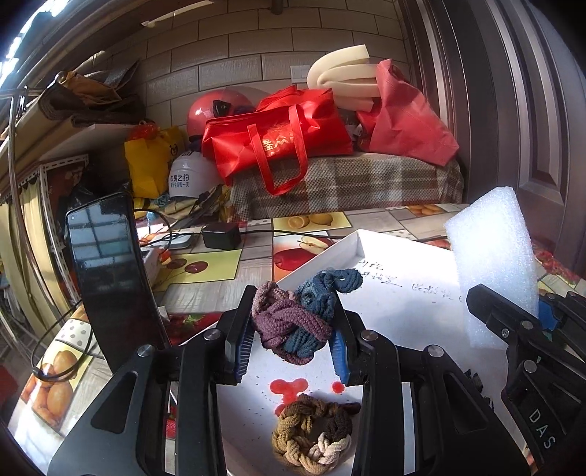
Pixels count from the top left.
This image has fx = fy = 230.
What's the camera's distance to the point at (308, 296) in centimeters? Tell me briefly.
=> Roughly 9.9cm.
Please tell me the depth of the point at (212, 228) as seen from the camera. In centimeters, please. Tell me briefly.
=> Depth: 40.2cm.
Looking at this photo, what's the depth of the point at (427, 194) in centimeters? Tell me briefly.
=> Estimated at 56.8cm.
In three-dimensional space, how far apart are the point at (212, 228) and the point at (290, 331) in centimeters? Tell me briefly.
=> That's roughly 35.6cm.
What distance is there between the point at (308, 296) and the point at (361, 110) in centimeters? Tell me briefly.
=> Just about 75.3cm.
